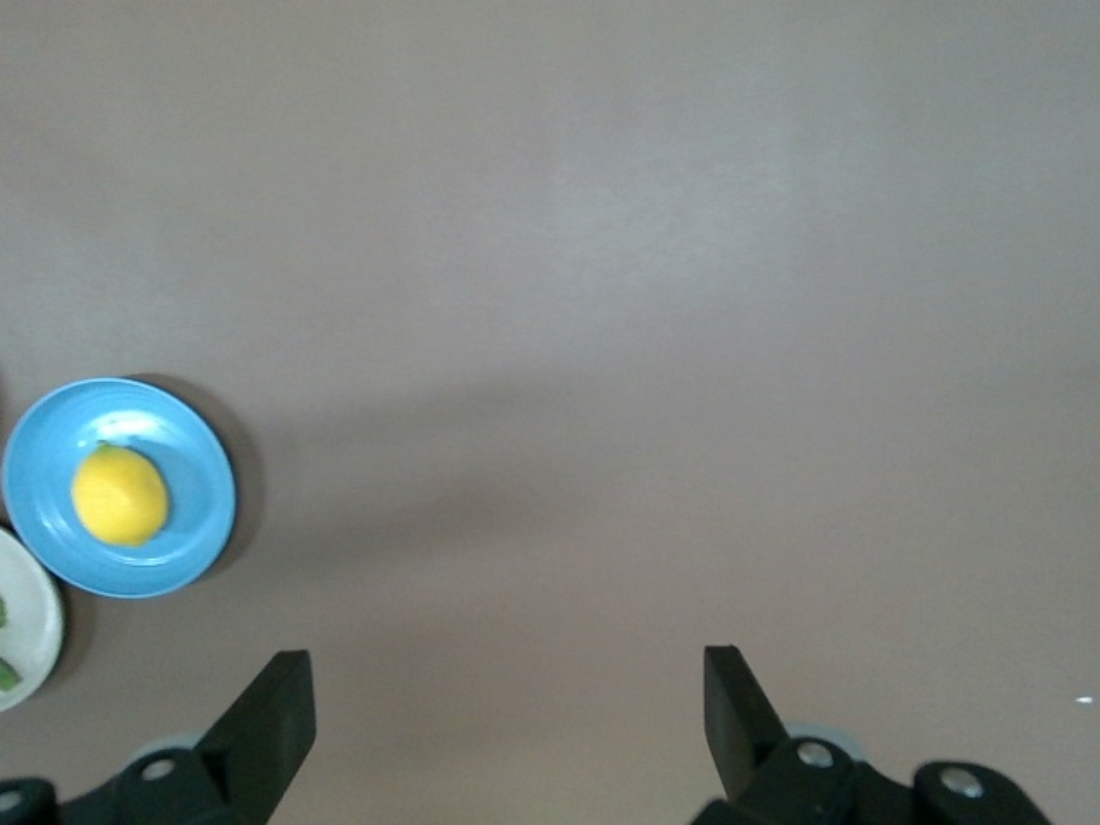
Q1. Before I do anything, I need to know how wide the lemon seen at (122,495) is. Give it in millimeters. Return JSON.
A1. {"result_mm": 80}

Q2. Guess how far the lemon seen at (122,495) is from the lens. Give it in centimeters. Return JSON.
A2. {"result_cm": 53.5}

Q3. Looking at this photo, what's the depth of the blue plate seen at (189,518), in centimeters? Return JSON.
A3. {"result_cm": 58.8}

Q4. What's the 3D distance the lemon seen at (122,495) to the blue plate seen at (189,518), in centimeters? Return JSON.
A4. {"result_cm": 6.4}

